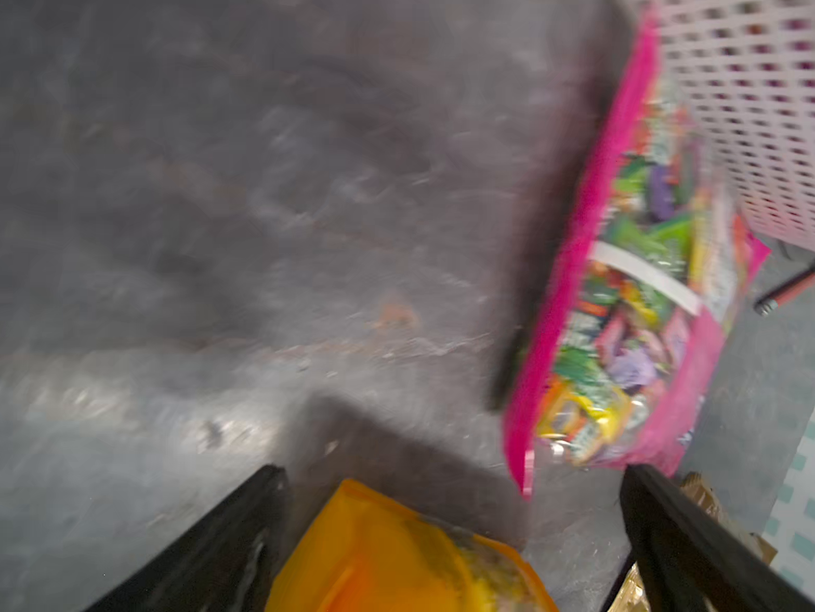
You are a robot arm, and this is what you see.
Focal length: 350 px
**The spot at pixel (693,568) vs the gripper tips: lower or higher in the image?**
The spot at pixel (693,568) is lower in the image.

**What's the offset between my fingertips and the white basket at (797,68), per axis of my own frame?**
13.8 cm to the right, 9.9 cm up and 9.8 cm forward from the fingertips.

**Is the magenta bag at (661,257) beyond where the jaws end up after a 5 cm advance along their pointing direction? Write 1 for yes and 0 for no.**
1

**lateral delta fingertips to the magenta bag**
Should be 11.0 cm to the right.

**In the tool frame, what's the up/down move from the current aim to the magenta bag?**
2.0 cm up in the tool frame.

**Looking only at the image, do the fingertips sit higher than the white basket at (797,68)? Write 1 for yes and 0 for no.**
0.

